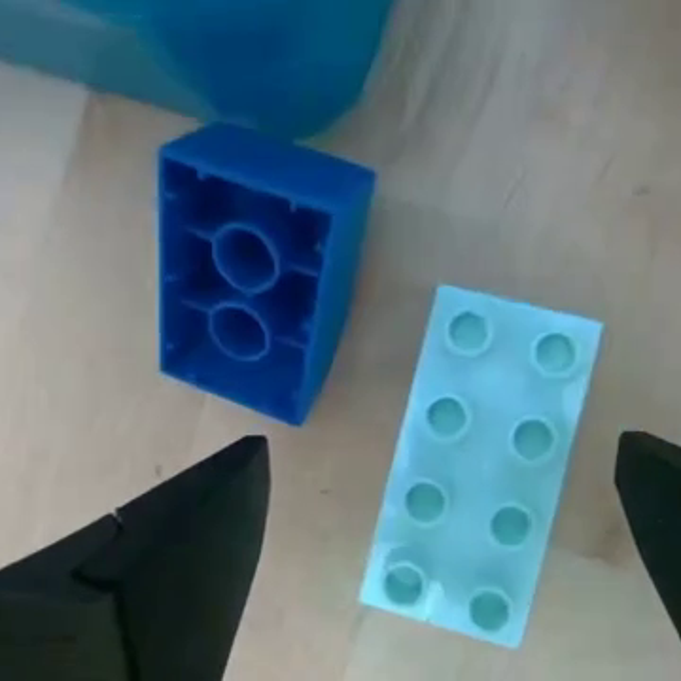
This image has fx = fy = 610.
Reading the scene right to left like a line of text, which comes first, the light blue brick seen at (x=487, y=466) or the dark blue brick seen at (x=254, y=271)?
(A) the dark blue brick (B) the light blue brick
B
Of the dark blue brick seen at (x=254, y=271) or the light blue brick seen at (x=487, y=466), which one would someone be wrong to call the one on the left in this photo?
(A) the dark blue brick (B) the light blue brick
B
